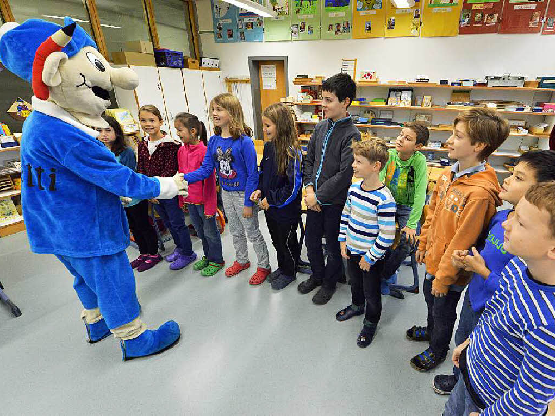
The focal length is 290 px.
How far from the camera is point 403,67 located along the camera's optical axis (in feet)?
14.7

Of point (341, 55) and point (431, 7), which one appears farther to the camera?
point (341, 55)

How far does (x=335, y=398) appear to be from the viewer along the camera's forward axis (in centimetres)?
144

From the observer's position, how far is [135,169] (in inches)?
96.8

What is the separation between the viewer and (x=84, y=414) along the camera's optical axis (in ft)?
4.67

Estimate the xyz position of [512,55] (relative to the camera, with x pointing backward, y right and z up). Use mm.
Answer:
(-3970, 3269, 2117)

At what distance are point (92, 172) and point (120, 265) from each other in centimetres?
51

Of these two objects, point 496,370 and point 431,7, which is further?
point 431,7

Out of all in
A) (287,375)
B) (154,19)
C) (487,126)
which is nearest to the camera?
(487,126)

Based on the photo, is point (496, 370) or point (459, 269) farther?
point (459, 269)

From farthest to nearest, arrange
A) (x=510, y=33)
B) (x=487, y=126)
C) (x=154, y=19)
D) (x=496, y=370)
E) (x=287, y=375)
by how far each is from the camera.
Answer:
(x=154, y=19) → (x=510, y=33) → (x=287, y=375) → (x=487, y=126) → (x=496, y=370)

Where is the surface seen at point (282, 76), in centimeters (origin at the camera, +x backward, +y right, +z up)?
(-542, 9, 250)

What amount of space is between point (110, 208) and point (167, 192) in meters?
0.28

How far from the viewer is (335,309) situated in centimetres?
202

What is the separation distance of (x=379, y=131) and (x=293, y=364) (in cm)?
428

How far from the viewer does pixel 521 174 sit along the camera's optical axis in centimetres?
96

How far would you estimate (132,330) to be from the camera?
1577 millimetres

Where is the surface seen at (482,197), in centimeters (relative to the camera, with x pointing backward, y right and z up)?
(-111, 80, 4)

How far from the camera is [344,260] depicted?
7.94 ft

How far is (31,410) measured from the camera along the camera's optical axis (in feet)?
4.75

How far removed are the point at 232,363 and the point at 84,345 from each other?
98 cm

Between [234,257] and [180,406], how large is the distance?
139 cm

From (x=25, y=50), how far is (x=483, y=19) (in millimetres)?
5124
